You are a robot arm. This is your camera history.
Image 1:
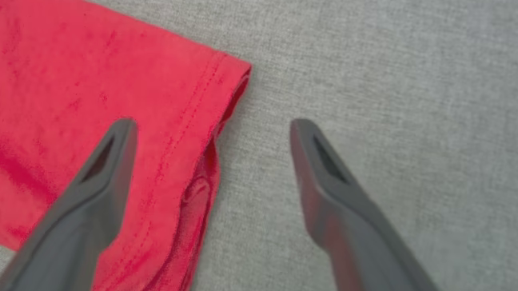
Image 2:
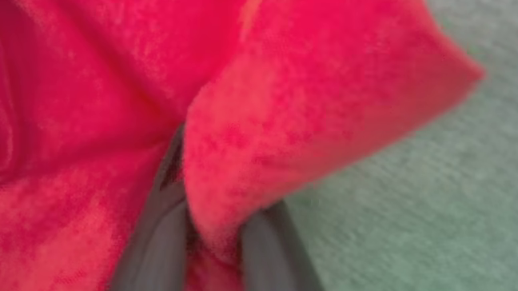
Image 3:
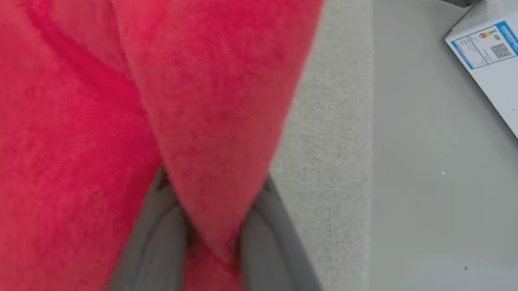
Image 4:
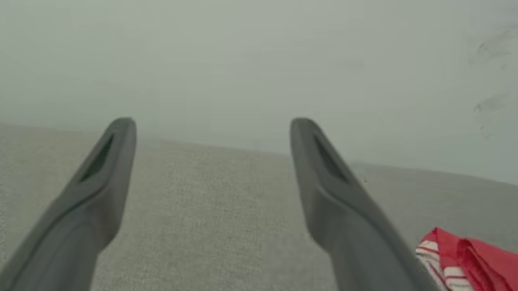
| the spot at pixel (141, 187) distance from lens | 0.384 m |
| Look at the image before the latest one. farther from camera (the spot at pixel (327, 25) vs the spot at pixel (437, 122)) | the spot at pixel (437, 122) |
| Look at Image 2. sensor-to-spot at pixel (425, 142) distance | 0.088 m |
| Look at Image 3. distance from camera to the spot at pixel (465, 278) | 0.795 m |
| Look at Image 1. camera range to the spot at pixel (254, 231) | 0.176 m |
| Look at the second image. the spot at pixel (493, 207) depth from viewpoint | 0.088 m |
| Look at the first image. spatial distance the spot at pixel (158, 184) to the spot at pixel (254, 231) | 0.047 m |
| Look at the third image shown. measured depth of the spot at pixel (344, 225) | 0.251 m |
